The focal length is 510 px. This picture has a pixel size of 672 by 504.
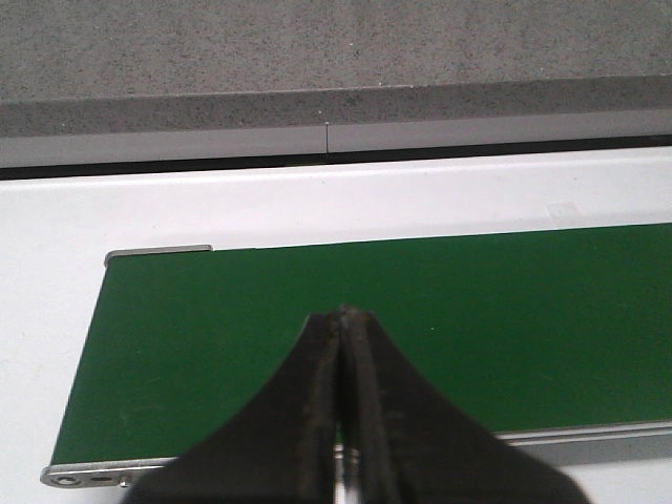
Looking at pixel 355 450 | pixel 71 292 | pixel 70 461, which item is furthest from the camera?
pixel 71 292

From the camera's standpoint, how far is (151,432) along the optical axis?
0.984 ft

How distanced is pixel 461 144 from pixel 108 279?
373 mm

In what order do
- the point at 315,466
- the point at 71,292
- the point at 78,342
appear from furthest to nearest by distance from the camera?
the point at 71,292
the point at 78,342
the point at 315,466

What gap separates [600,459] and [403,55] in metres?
0.387

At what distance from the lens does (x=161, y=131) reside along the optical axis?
0.506 m

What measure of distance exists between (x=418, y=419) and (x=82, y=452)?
0.286m

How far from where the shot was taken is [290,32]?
0.551m

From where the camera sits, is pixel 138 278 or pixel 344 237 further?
pixel 344 237

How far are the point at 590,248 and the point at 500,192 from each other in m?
0.147

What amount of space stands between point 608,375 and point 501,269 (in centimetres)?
9.5

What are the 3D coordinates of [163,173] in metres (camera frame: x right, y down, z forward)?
(-0.184, -0.058, 0.548)

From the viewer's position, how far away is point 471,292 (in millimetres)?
361

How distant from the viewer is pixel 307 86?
48.4 centimetres

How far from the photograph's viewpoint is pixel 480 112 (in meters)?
0.510

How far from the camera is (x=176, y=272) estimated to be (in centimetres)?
37.6

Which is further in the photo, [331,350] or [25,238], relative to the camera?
[25,238]

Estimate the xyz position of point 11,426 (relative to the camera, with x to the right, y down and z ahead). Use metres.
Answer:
(-0.233, 0.141, 0.370)

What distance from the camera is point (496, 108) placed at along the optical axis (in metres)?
0.507

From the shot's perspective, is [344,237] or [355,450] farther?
[344,237]

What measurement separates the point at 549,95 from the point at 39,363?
19.79 inches

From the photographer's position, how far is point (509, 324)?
34.4 cm

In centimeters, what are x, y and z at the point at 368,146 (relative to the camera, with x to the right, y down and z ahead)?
(3.3, -8.8, 55.1)
